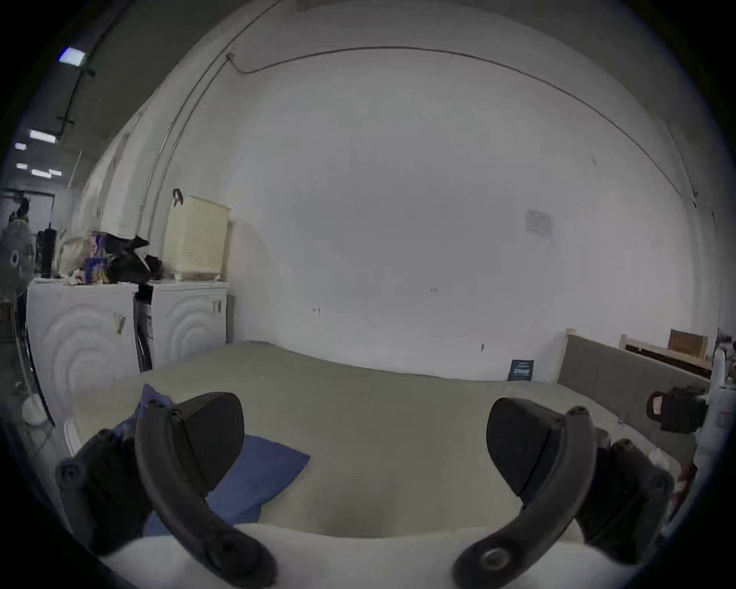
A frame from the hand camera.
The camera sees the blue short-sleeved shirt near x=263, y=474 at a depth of 336 mm.
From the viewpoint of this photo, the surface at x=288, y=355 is 1140 mm away.
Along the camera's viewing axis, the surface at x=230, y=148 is 1305 mm out.
